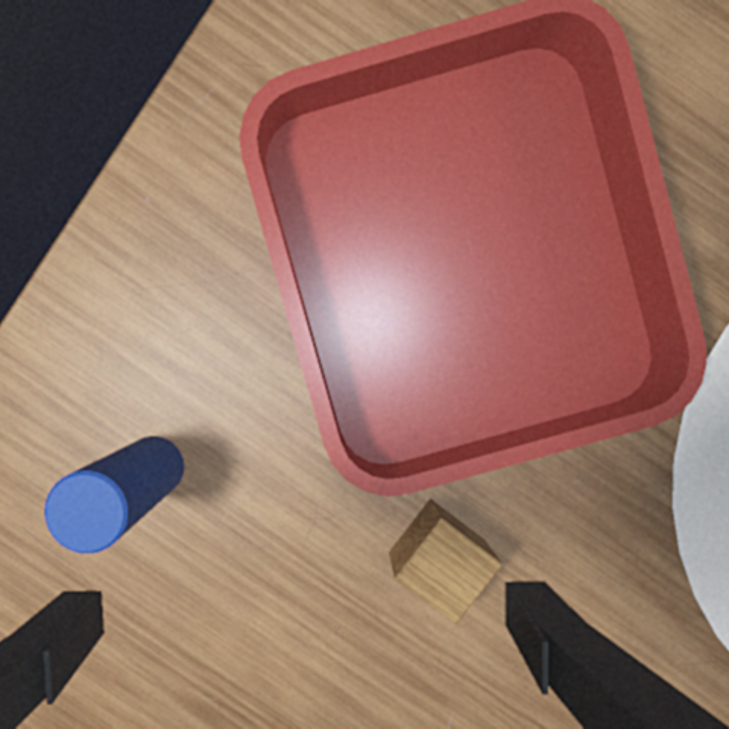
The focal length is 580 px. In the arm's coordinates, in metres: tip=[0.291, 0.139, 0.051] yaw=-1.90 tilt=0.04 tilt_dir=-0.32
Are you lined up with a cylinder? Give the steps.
Cylinder: at (113, 494)
Spot straight below the gripper: (322, 468)
Offset right in the image ≈ -0.071 m
Offset up in the image ≈ 0.011 m (as if seen from straight overhead; perspective puts the point's pixel below the landing spot)
Image right, in the arm's axes = (cos(yaw), sin(yaw)) = (cos(-1.90), sin(-1.90)) = (-0.323, -0.946)
Image up, in the arm's axes = (-sin(yaw), cos(yaw)) = (0.946, -0.323)
Move = offset right · image right + offset up · image up = -0.071 · (-0.323, -0.946) + 0.011 · (0.946, -0.323) = (0.033, 0.064) m
Goal = tip + move = (0.291, 0.139) + (0.033, 0.064) = (0.324, 0.203) m
Distance to move = √(0.033² + 0.064²) = 0.072 m
Lined up (within 0.02 m)? 0.072 ≥ 0.02, so no
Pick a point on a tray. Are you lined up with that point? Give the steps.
Tray: at (474, 245)
Spot straight below the gripper: (322, 468)
Offset right in the image ≈ 0.075 m
Offset up in the image ≈ 0.105 m
Image right, in the arm's axes = (cos(yaw), sin(yaw)) = (cos(-1.90), sin(-1.90)) = (-0.323, -0.946)
Image up, in the arm's axes = (-sin(yaw), cos(yaw)) = (0.946, -0.323)
Move = offset right · image right + offset up · image up = 0.075 · (-0.323, -0.946) + 0.105 · (0.946, -0.323) = (0.075, -0.105) m
Goal = tip + move = (0.291, 0.139) + (0.075, -0.105) = (0.366, 0.034) m
Distance to move = √(0.075² + (-0.105)²) = 0.129 m
Lined up (within 0.02 m)? 0.129 ≥ 0.02, so no
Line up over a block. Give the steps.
Block: at (442, 561)
Spot straight below the gripper: (322, 468)
Offset right in the image ≈ 0.052 m
Offset up in the image ≈ -0.034 m
Image right, in the arm's axes = (cos(yaw), sin(yaw)) = (cos(-1.90), sin(-1.90)) = (-0.323, -0.946)
Image up, in the arm's axes = (-sin(yaw), cos(yaw)) = (0.946, -0.323)
Move = offset right · image right + offset up · image up = 0.052 · (-0.323, -0.946) + (-0.034) · (0.946, -0.323) = (-0.049, -0.038) m
Goal = tip + move = (0.291, 0.139) + (-0.049, -0.038) = (0.242, 0.101) m
Distance to move = √((-0.049)² + (-0.038)²) = 0.062 m
Lined up before moving (within 0.02 m)? 0.062 ≥ 0.02, so no
